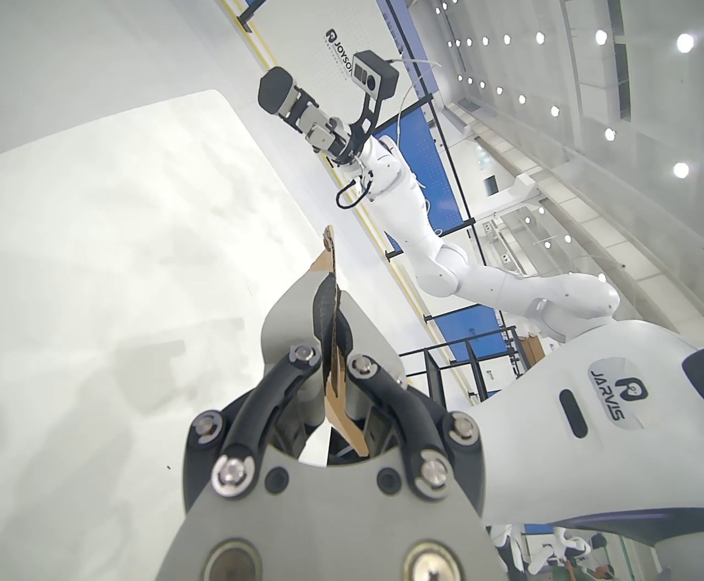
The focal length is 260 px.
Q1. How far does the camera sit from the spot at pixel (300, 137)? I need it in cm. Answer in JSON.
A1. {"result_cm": 248}

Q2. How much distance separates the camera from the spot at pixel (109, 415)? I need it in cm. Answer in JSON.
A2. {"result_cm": 23}

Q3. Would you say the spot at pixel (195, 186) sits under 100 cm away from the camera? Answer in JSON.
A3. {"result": true}

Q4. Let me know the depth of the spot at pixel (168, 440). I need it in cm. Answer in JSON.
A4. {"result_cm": 27}

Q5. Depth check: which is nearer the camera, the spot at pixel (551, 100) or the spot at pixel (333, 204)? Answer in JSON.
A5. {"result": "spot at pixel (333, 204)"}

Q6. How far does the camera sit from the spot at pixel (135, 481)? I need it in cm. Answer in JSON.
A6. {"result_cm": 23}

